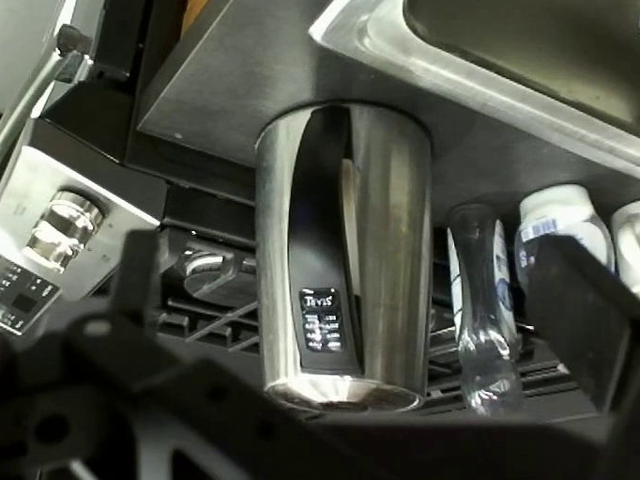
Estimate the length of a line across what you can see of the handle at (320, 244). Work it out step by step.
Real size ~ 20.2 cm
Edge pixels: (315, 109), (326, 372)
Apparent size = sqrt((326 - 315)**2 + (372 - 109)**2) = 263 px
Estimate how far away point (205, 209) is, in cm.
63.0
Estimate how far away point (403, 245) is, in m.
0.514
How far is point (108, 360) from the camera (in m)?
0.107
